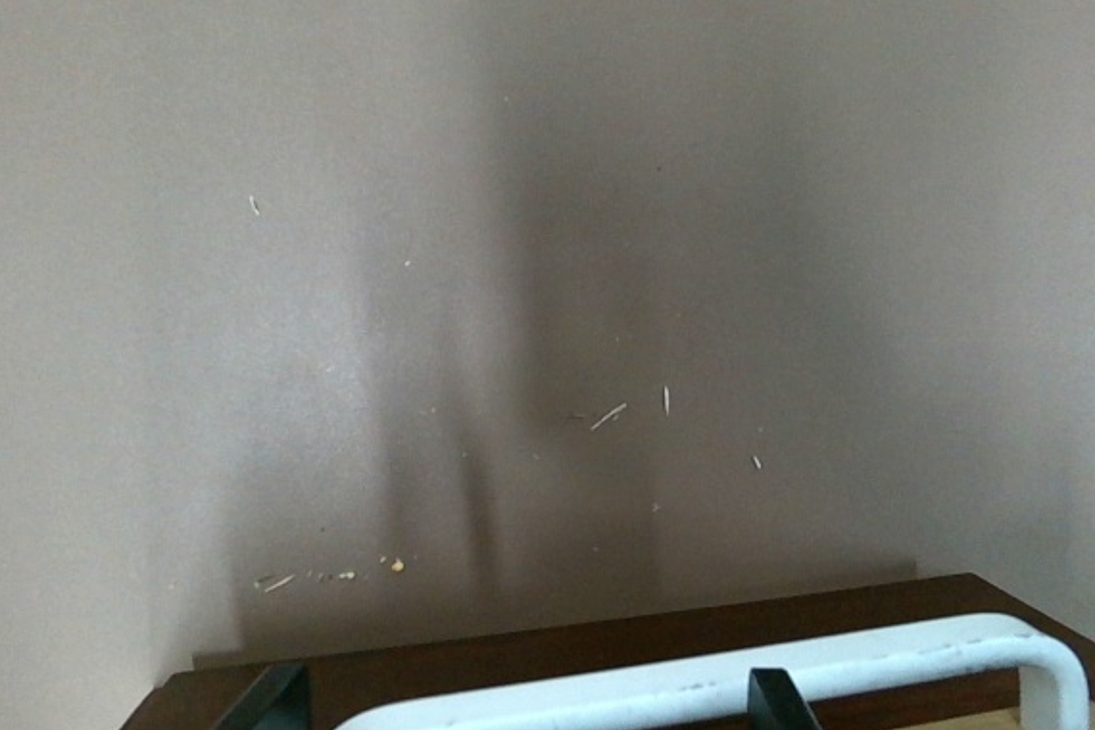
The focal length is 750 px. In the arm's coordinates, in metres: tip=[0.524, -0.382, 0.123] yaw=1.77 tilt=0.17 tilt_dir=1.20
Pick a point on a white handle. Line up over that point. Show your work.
White handle: at (506, 719)
Spot straight below the gripper: (531, 687)
Error right in the picture ~ -0.007 m
Error up in the picture ~ -0.004 m
Picture right, in the arm's axes = (cos(yaw), sin(yaw)) = (cos(1.77), sin(1.77)) = (-0.198, 0.980)
Picture up, in the arm's axes = (-sin(yaw), cos(yaw)) = (-0.980, -0.198)
Move = error right * picture right + error up * picture up = -0.007 * (-0.198, 0.980) + (-0.004) * (-0.980, -0.198) = (0.005, -0.006) m
Target = tip + move = (0.524, -0.382) + (0.005, -0.006) = (0.529, -0.388) m
Length of the move = sqrt(0.005**2 + (-0.006)**2) = 0.008 m
Lined up already (within 0.02 m)? 0.008 < 0.02, so yes
